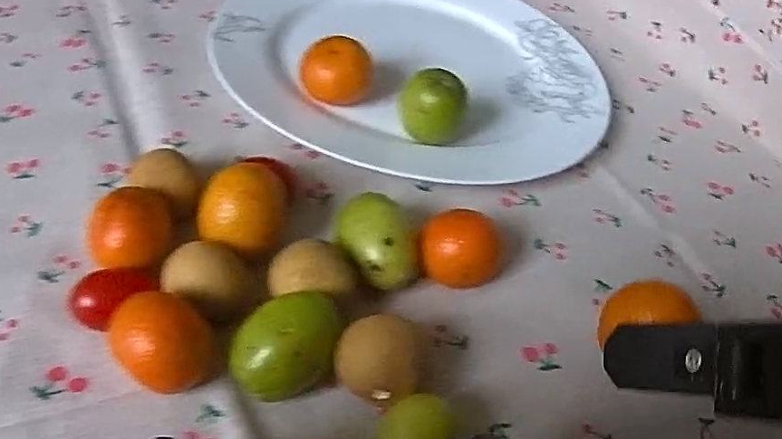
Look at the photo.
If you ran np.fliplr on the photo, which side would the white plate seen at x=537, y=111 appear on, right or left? left
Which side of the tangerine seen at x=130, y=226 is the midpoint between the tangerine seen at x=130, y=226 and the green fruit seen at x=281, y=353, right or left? right
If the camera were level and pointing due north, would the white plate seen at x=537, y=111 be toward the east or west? east
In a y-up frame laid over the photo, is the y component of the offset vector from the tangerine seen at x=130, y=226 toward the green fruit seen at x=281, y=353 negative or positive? negative
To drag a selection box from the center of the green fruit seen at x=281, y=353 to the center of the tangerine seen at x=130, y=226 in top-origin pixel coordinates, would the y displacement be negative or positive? negative
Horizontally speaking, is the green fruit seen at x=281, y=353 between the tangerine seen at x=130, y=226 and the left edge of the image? no
